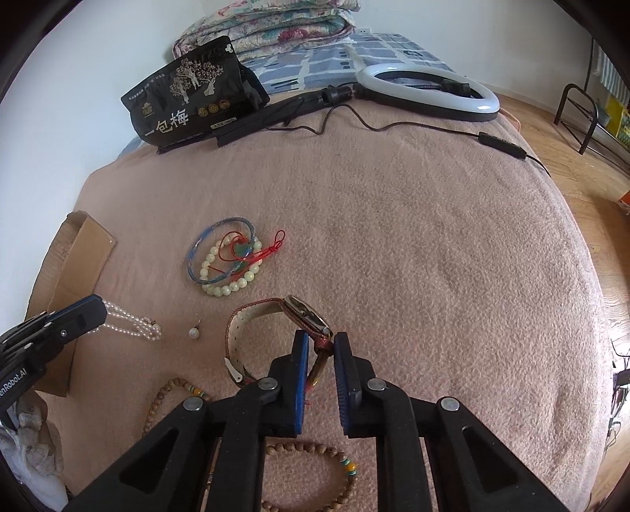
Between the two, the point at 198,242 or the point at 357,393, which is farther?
the point at 198,242

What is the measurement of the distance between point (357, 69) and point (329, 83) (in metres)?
0.138

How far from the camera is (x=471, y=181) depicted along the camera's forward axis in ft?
0.626

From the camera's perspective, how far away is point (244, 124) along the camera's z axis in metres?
0.279

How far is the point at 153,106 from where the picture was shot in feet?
0.841

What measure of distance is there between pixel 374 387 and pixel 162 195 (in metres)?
0.338

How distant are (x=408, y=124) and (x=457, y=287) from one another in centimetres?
22.1

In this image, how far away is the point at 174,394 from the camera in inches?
5.88

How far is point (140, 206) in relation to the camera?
27.7cm

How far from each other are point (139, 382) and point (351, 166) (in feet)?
0.950

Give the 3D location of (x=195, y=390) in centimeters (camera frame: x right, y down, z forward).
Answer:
(-8.8, 8.5, 14.5)

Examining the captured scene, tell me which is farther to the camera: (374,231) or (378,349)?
(374,231)

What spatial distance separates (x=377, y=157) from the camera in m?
0.224

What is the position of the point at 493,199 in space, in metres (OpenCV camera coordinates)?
(0.166, -0.070, 0.177)

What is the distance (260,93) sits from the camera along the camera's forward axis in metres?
0.287

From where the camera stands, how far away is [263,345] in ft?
0.517

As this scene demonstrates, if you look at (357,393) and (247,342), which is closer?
(357,393)
